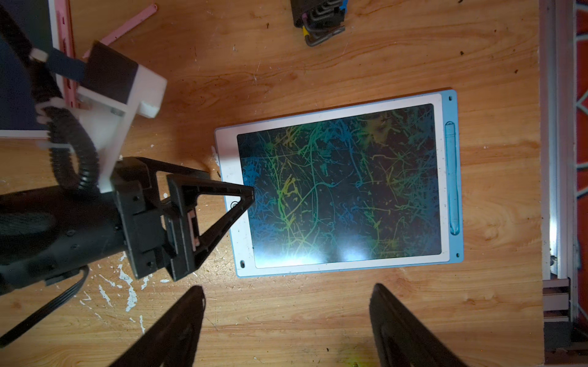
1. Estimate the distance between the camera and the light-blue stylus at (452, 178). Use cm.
Approximately 23.9 cm.
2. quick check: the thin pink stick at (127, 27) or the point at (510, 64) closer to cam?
The point at (510, 64).
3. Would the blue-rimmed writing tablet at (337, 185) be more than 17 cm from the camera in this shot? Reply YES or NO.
YES.
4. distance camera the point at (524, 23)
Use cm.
Approximately 21.6 cm.
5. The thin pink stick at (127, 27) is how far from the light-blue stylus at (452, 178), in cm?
Approximately 43.5 cm.
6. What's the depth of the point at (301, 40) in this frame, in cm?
Approximately 24.1 cm.
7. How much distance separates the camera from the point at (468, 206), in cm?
Approximately 24.2 cm.
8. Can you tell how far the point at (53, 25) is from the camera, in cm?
Approximately 26.8 cm.
